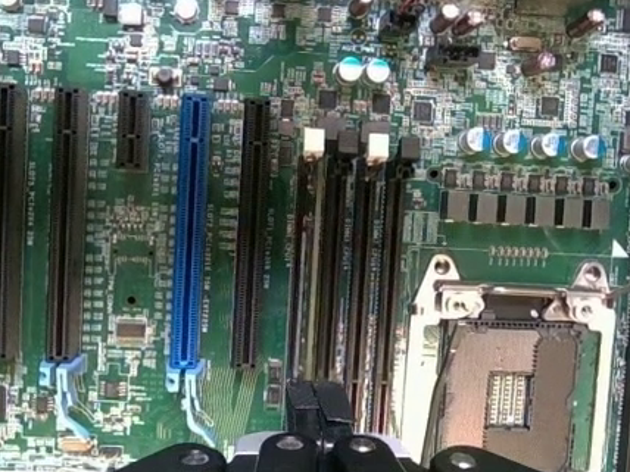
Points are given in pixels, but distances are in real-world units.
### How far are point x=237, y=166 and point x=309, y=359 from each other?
roughly 0.072 m

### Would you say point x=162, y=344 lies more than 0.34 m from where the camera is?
no

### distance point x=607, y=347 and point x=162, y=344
roughly 0.161 m

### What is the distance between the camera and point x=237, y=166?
roughly 0.198 m

